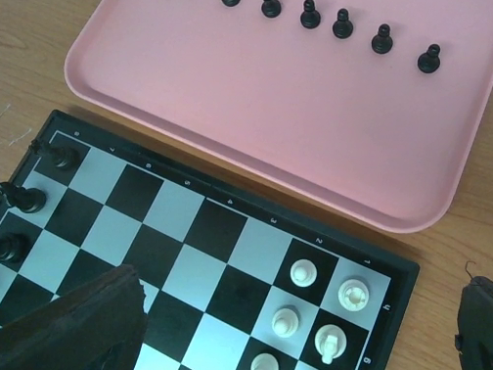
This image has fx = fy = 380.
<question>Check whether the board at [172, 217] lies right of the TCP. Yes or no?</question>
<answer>No</answer>
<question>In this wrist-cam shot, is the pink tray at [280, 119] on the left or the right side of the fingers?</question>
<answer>left</answer>
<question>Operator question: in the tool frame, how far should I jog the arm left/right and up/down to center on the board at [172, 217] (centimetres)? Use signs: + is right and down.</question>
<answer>[-9, 7]</answer>
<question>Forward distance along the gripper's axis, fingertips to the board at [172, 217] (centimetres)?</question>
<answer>14</answer>
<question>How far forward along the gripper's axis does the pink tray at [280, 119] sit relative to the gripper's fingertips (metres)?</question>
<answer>0.19</answer>
